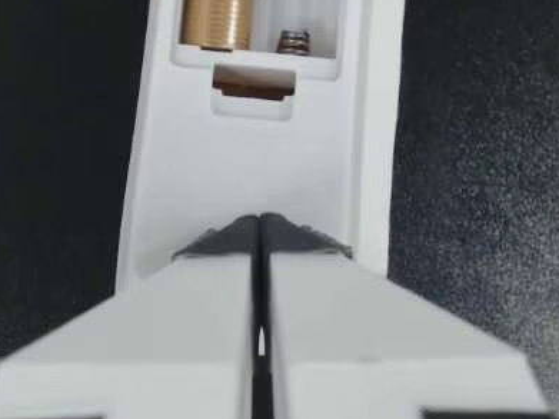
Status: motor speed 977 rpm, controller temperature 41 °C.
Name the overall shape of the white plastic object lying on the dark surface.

A long rectangle

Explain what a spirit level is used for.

A spirit level is used to check whether a surface is exactly horizontal or vertical.

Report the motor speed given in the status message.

977 rpm

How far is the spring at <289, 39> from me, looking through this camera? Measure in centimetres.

Approximately 18 cm

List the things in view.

A white plastic device with an open compartment, a copper-coloured cylinder, a metal spring, a dark surface and two gripper fingers are in view.

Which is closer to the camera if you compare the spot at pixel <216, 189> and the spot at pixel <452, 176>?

The spot at pixel <216, 189>

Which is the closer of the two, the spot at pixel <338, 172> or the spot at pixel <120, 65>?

The spot at pixel <338, 172>

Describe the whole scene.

A white plastic object, which looks like a device with an open battery compartment, lies on a dark, speckled surface. A copper-coloured cylinder and a metal spring are visible in the compartment at the top. Two white gripper fingers with dark tips reach in from the bottom of the view.

